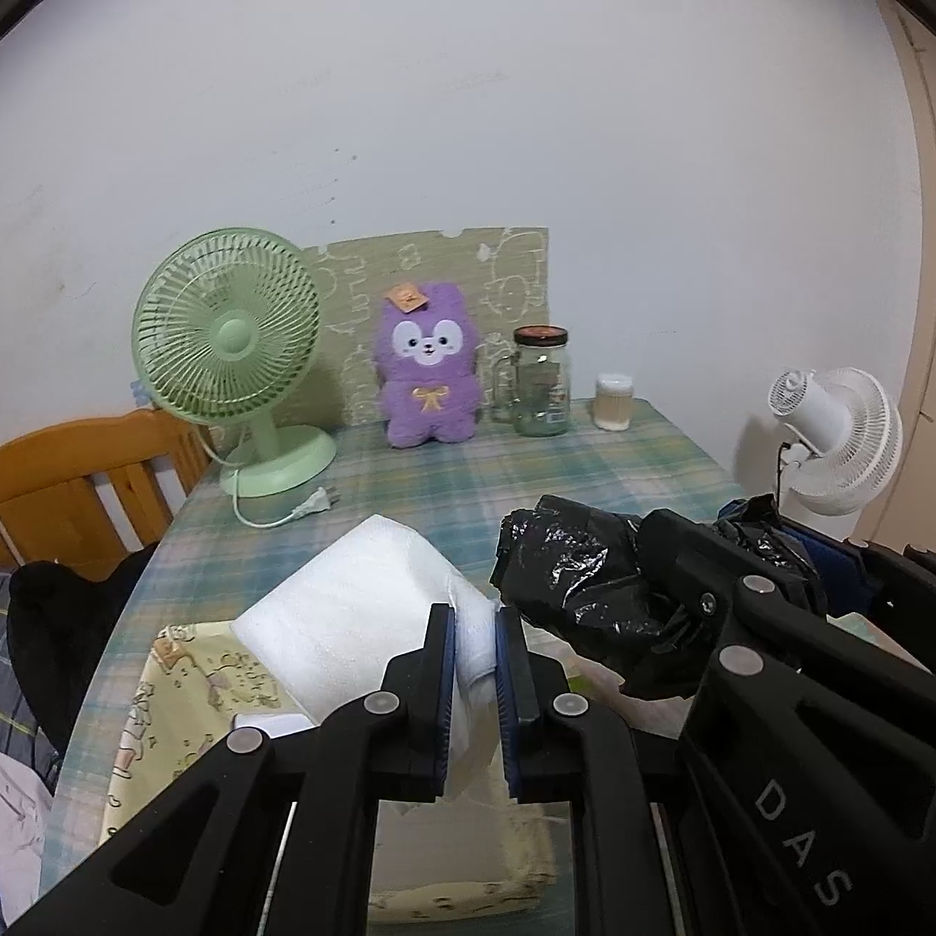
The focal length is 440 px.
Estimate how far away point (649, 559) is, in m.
0.107
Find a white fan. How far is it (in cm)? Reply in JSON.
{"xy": [845, 456], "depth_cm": 55.1}
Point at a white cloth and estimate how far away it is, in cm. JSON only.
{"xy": [329, 631], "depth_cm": 12.6}
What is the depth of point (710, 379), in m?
0.702
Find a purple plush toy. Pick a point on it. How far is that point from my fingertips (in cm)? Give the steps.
Where the fingertips would meet: pixel (467, 619), depth ≈ 13.1 cm
Purple plush toy: pixel (425, 349), depth ≈ 53.5 cm
Forward = object depth − fingertip depth = 53.5 − 13.1 = 40.4 cm
Right of the fingertips ≈ -5.3 cm
Down from the fingertips ≈ -22.9 cm
Straight-line distance = √(forward² + right² + down²) = √(40.4² + (-5.3)² + (-22.9)²) = 46.7 cm
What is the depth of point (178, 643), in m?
0.210
